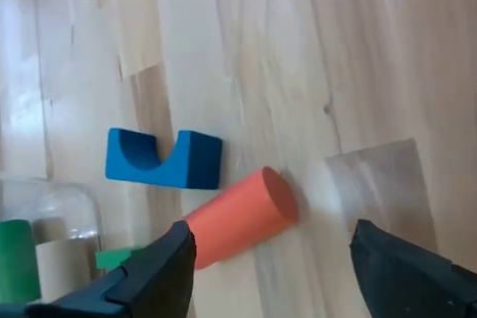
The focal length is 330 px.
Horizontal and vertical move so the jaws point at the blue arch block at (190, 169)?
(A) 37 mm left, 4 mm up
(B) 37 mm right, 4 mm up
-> A
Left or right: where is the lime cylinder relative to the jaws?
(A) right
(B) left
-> B
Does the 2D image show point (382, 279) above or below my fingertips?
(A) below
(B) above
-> A
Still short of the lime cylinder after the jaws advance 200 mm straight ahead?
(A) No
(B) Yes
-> A
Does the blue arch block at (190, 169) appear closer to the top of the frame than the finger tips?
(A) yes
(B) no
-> A
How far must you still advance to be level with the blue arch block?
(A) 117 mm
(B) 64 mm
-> B
